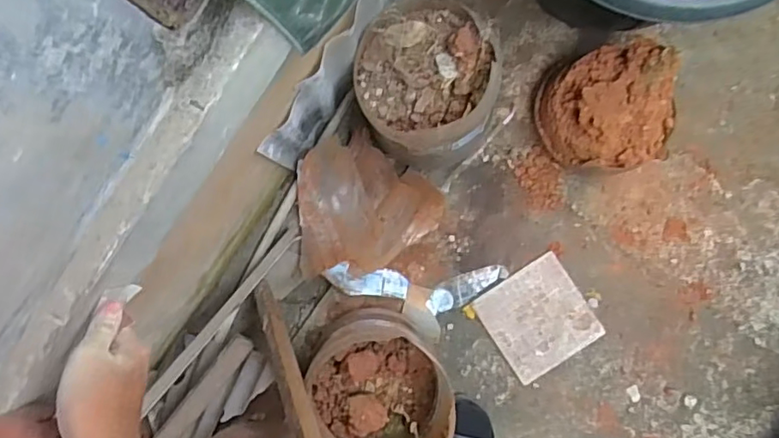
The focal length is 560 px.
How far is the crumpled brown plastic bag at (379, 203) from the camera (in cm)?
112.1
